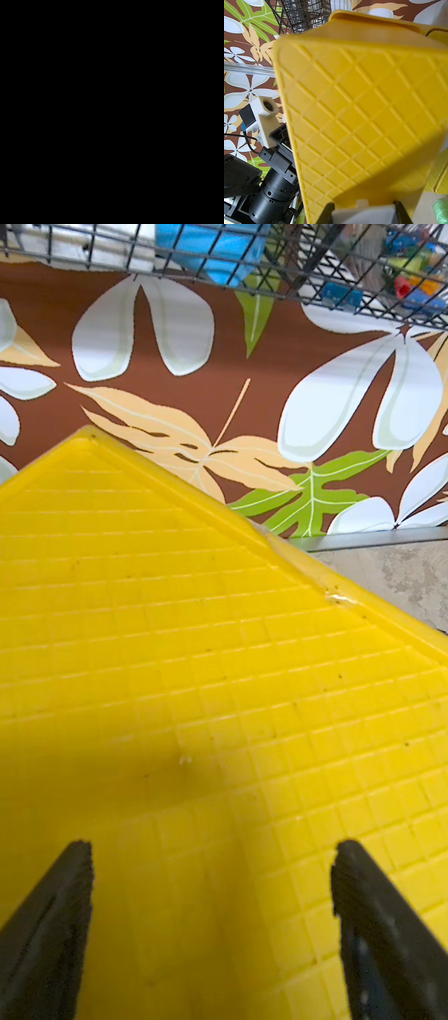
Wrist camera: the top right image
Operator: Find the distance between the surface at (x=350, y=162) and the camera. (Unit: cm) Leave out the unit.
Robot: 8.1
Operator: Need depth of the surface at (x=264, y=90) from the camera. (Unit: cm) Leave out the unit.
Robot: 86.6
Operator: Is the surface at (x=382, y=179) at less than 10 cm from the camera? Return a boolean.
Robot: True
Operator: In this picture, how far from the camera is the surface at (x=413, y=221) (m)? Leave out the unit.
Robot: 0.395
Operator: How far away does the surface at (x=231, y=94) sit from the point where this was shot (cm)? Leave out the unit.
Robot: 86.4
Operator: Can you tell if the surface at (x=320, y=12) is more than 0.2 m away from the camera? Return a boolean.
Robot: True
